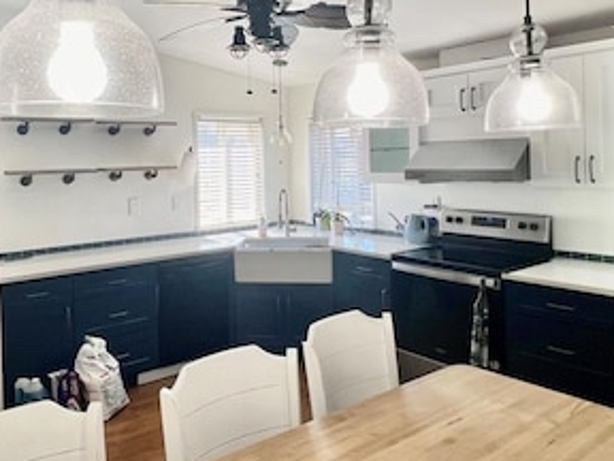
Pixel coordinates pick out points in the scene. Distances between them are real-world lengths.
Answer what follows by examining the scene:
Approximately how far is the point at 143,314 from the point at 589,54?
3.10 meters

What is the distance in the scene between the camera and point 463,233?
162 inches

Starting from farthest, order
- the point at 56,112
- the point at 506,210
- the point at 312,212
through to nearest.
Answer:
the point at 312,212, the point at 506,210, the point at 56,112

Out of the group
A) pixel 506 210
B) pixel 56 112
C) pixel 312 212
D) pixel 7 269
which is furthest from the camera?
pixel 312 212

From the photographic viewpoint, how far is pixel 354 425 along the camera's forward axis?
1578 millimetres

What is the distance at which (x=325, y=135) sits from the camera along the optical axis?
16.5 feet

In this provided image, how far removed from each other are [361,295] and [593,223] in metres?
1.50

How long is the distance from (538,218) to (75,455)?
3.17 m

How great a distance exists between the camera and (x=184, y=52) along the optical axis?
4.13m

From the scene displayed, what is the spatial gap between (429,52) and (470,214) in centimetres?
119

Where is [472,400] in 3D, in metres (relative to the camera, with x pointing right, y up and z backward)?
(0.46, -0.47, -1.76)

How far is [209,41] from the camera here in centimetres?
383

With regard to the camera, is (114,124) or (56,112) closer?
(56,112)

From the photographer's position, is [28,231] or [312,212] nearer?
[28,231]

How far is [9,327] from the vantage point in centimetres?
316

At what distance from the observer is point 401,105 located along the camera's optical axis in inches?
52.0

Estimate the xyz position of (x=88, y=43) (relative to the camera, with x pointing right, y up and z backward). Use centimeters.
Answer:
(-35, 30, -82)

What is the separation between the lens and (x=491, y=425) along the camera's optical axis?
5.26ft

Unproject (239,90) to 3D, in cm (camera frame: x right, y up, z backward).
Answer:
(-61, 124, -473)

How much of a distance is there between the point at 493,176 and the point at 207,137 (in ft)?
7.53

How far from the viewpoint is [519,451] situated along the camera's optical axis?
1.47 meters

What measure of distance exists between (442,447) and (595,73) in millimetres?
2448

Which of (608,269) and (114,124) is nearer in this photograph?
(608,269)
